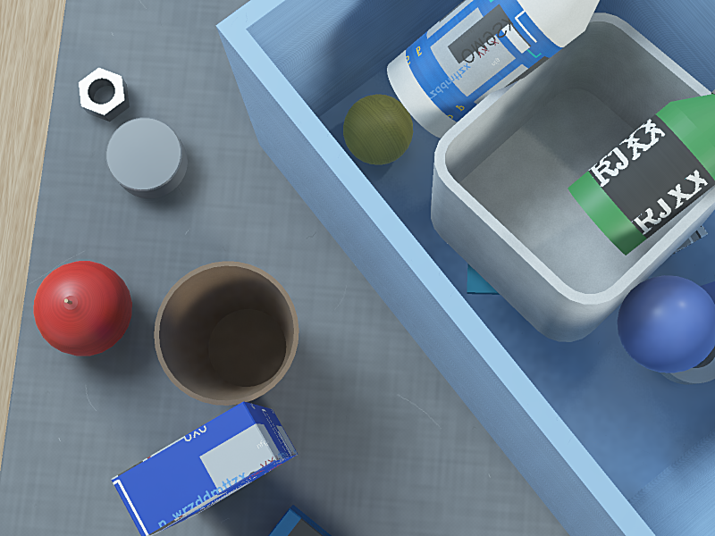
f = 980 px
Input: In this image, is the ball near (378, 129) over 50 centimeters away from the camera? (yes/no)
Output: Yes
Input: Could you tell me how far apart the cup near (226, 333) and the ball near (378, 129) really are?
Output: Approx. 18.3 centimeters
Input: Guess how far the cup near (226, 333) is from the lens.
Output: Approx. 71.5 centimeters
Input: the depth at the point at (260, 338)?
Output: Approx. 71.4 centimeters
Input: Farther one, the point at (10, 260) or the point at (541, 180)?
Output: The point at (10, 260)
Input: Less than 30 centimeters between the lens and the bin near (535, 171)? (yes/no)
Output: No
